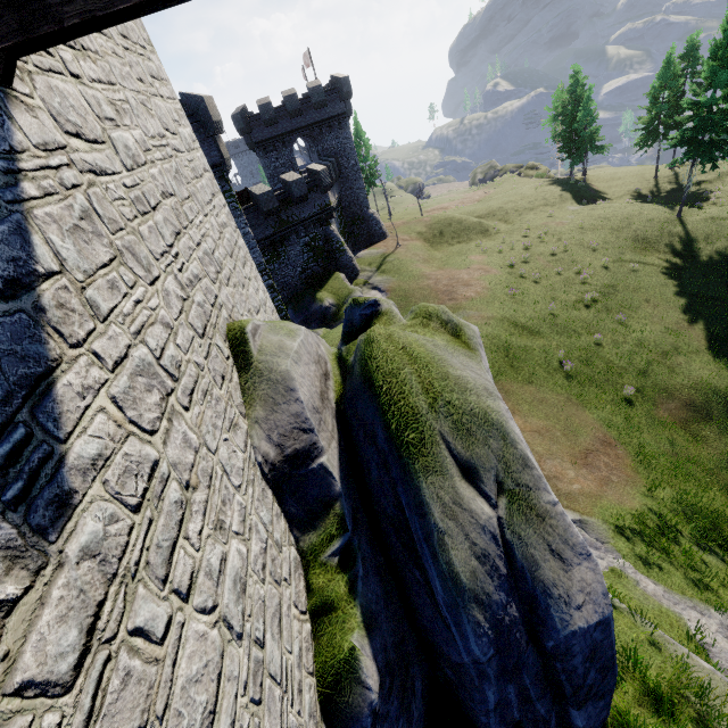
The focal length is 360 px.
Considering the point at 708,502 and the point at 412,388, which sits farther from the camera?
the point at 708,502

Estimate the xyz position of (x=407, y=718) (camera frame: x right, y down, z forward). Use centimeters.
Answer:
(60, 484, 497)

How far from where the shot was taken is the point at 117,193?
3.79 m

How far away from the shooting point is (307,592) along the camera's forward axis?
205 inches

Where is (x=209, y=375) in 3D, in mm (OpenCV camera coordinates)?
(-1897, 147, 4480)

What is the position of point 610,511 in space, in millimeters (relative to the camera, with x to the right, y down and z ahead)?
(9551, 5713, 14117)

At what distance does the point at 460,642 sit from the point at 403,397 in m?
3.36

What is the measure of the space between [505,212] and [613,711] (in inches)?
1858

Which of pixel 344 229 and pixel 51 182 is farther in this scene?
pixel 344 229

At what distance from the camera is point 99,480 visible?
229cm

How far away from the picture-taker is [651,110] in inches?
1678

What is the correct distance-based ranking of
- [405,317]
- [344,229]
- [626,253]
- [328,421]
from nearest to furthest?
1. [328,421]
2. [405,317]
3. [626,253]
4. [344,229]

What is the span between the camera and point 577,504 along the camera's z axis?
47.0 feet

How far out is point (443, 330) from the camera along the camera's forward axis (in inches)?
330

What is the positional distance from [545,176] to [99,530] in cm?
7310

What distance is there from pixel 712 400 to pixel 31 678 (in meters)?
27.9

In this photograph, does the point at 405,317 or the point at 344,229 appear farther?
the point at 344,229

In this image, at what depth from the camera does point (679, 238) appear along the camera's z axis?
1250 inches

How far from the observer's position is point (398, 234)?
41844 millimetres

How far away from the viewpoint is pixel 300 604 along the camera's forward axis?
482 centimetres

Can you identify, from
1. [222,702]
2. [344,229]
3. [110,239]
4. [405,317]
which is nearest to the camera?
[222,702]

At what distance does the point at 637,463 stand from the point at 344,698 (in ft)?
61.6

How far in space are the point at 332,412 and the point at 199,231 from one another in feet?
12.7
